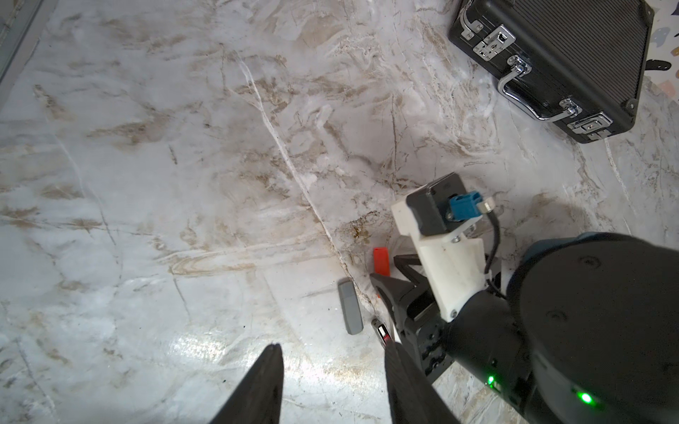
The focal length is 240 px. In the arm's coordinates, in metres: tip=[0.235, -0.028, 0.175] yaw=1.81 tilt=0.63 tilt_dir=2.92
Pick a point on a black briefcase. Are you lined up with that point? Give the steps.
Black briefcase: pixel (562, 52)
Where the gripper would land if lowered vertically: (288, 282)
Offset right in the image ≈ 0.329 m
Offset up in the image ≈ 0.263 m
Image right, in the arm's axes = (cos(yaw), sin(yaw)) = (cos(1.81), sin(1.81)) = (-0.237, 0.972)
Image up, in the arm's axes = (-sin(yaw), cos(yaw)) = (-0.972, -0.237)
Move = offset right × image right + offset up × image up = 0.329 × (-0.237, 0.972) + 0.263 × (-0.972, -0.237) = (-0.334, 0.257) m
New position = tip + move = (0.235, -0.028) + (-0.334, 0.257) = (-0.099, 0.229) m
Length of the move = √((-0.334)² + 0.257²) = 0.421 m
Lined up (within 0.02 m)? 0.421 ≥ 0.02, so no
